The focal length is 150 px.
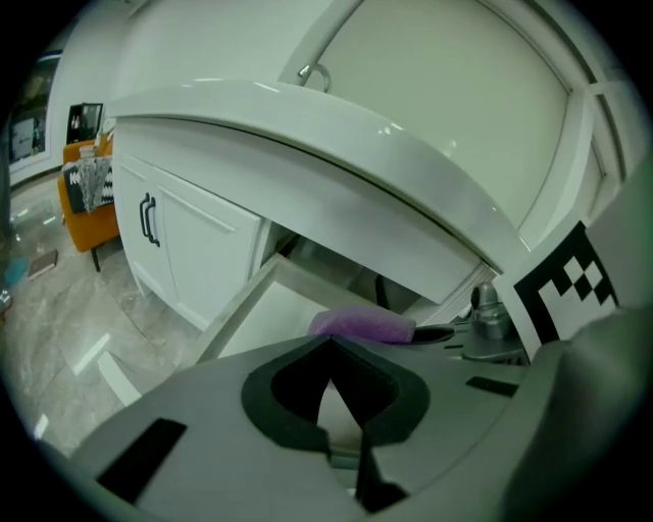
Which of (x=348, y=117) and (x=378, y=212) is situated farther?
(x=378, y=212)

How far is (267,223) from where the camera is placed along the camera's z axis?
0.197 m

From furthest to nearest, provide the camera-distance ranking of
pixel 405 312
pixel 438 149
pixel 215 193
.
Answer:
pixel 405 312
pixel 215 193
pixel 438 149

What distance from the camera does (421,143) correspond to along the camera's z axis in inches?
3.57

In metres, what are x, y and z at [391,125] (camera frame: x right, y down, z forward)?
(0.047, -0.100, 0.090)

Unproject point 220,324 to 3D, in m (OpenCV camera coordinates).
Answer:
(-0.118, 0.072, 0.141)

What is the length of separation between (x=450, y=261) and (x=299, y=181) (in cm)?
20.4

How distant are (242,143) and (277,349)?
209 mm

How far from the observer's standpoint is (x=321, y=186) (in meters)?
0.154

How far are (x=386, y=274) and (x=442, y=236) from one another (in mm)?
83

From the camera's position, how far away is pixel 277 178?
0.515 ft

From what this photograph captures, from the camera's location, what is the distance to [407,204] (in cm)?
14.5

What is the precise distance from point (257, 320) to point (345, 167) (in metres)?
0.234

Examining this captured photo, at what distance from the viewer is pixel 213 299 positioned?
296 millimetres

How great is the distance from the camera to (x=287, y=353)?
71 millimetres

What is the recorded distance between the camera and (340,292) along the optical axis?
0.840ft

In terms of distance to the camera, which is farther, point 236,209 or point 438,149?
point 236,209

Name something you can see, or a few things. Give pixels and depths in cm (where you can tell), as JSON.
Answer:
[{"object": "dark handle", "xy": [147, 223]}, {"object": "open drawer", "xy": [236, 306], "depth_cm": 16.4}]
